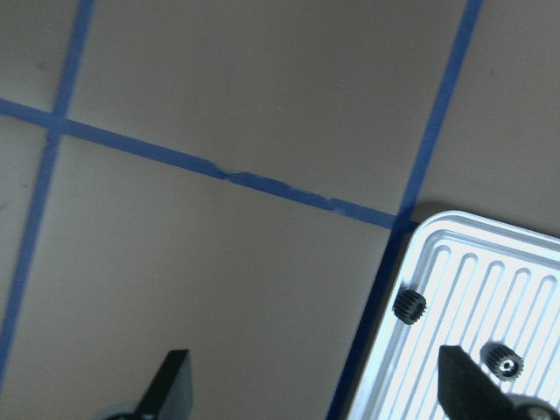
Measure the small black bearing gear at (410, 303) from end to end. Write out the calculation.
True span ≈ 2.1 cm
Endpoints: (402, 320), (416, 292)
Span in pixels = √((416 − 402)² + (320 − 292)²) = 31 px
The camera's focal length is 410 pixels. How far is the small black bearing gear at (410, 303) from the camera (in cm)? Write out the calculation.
Depth = focal length × true span ÷ span in pixels = 410 × 2.1 ÷ 31 = 27.8 cm
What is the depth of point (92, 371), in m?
0.293
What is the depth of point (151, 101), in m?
0.266
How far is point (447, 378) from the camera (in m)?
0.137
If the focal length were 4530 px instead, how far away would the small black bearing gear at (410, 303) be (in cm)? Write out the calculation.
Depth = focal length × true span ÷ span in pixels = 4530 × 2.1 ÷ 31 = 306.9 cm
